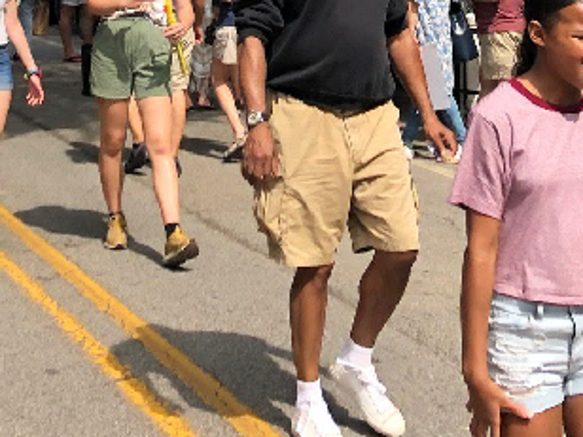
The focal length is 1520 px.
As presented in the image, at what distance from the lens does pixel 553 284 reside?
348cm

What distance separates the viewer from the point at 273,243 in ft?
16.8

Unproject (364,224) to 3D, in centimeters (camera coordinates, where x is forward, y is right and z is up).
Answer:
(522, 25, -2)

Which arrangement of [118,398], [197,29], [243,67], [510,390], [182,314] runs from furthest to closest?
[197,29] → [182,314] → [118,398] → [243,67] → [510,390]

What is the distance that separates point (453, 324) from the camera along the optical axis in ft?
23.1

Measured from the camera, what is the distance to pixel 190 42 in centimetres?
918

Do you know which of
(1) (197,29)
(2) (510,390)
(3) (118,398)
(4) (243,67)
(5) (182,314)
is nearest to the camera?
(2) (510,390)

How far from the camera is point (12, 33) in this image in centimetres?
781

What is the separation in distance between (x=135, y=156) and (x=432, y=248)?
9.60 ft

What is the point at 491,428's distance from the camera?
3.40 metres

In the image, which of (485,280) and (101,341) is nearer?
(485,280)

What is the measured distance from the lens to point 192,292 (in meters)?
7.51

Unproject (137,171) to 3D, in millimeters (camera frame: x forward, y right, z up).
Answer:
(10901, -1113, 341)

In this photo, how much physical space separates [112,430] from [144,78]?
116 inches

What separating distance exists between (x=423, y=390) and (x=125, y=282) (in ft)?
7.16

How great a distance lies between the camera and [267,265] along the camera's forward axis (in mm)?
8113

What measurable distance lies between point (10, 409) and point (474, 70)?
859 centimetres

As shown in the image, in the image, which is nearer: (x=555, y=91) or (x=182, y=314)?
(x=555, y=91)

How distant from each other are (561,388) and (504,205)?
1.40 feet

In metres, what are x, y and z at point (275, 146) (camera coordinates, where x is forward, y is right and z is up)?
(5.08, -0.05, 0.24)

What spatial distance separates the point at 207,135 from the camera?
12603 mm

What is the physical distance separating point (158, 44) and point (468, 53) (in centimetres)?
445

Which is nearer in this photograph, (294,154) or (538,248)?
(538,248)
